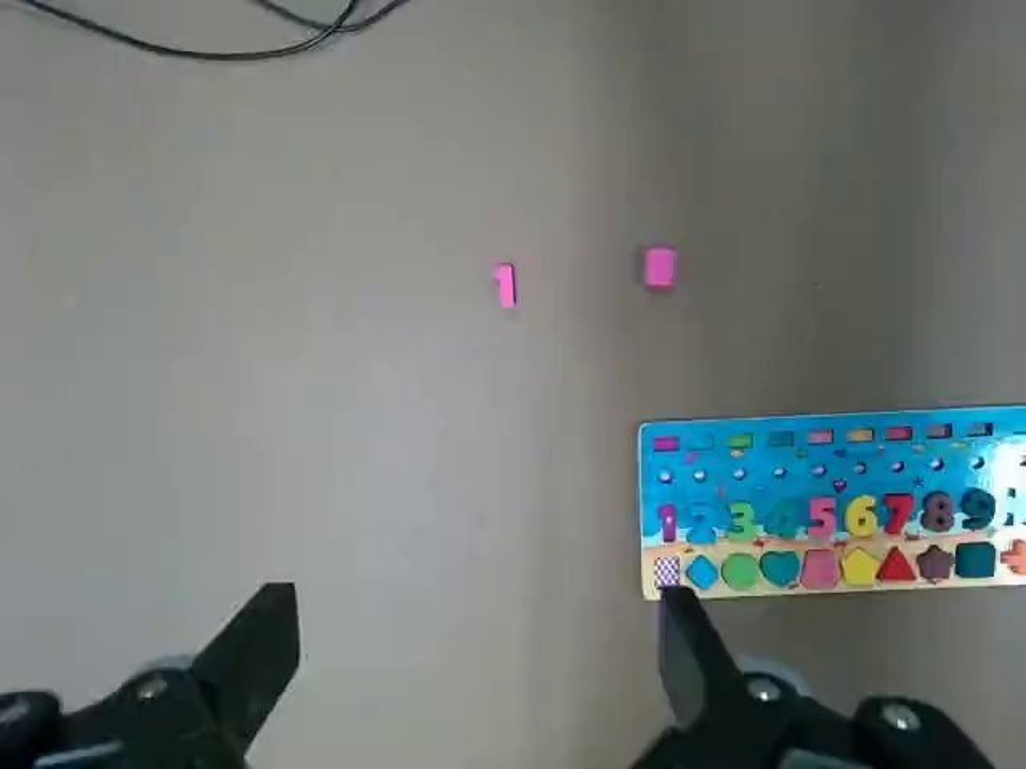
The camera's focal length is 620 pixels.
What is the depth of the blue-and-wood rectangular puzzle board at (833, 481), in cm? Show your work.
Real span ≈ 17.8 cm
Edge pixels: (830, 415), (838, 591)
Span in the image = √((838 - 830)² + (591 - 415)²) = 176 px
Distance from the camera = focal length · real span / span in the image = 620 · 17.8 / 176 = 62.7 cm
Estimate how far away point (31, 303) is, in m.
0.593
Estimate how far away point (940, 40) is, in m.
0.545
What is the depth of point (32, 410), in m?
0.607
